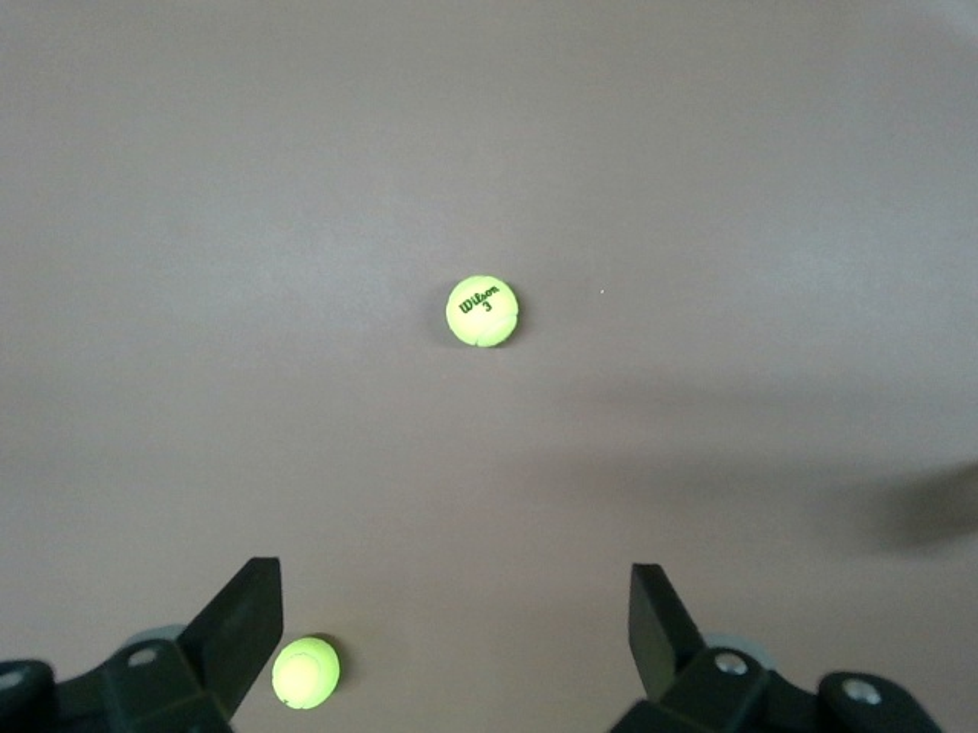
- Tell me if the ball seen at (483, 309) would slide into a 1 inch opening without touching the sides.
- no
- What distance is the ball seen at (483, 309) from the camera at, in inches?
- It's about 21.5 inches away.
